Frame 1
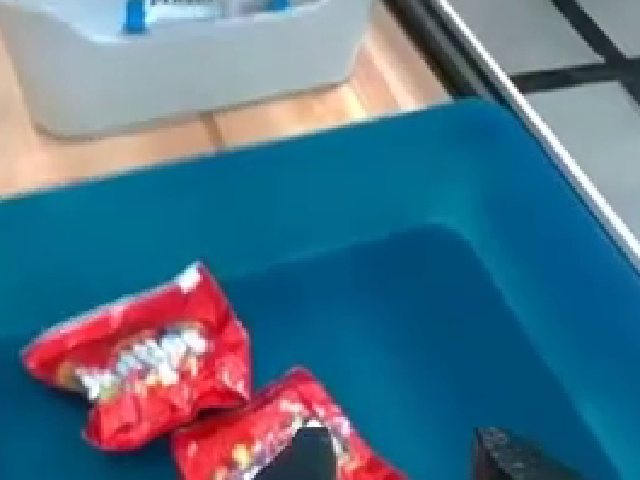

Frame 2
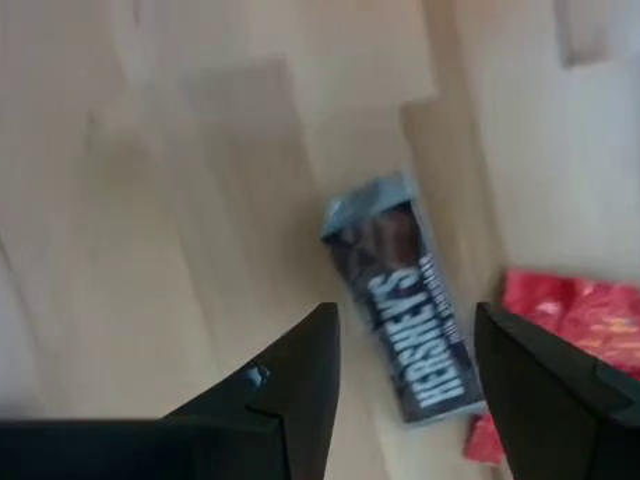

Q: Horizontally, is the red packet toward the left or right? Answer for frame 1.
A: Left.
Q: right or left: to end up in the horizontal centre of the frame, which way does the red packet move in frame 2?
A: Left.
